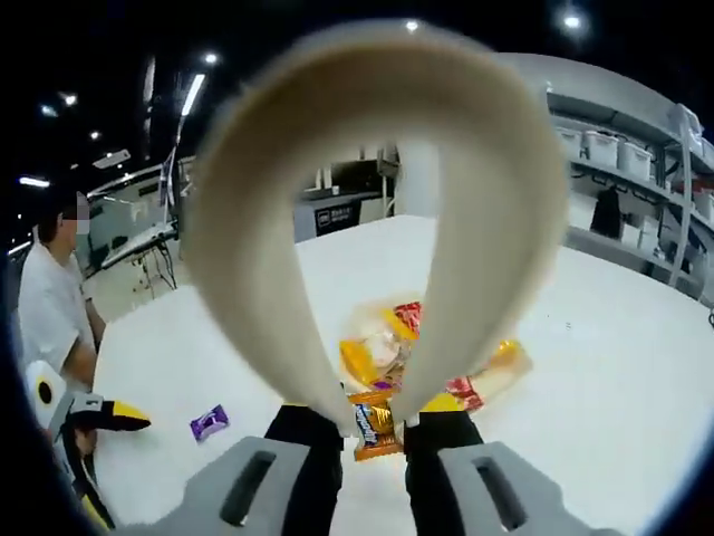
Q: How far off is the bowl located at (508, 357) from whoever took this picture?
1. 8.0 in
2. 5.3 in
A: 1
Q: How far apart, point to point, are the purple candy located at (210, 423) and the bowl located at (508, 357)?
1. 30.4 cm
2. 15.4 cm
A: 1
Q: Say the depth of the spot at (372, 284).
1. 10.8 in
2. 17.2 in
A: 2
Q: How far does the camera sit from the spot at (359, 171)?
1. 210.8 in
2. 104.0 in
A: 2
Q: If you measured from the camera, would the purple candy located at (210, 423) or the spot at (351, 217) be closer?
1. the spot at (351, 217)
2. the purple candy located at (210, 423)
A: 2
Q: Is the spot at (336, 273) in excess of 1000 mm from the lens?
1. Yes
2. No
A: 2
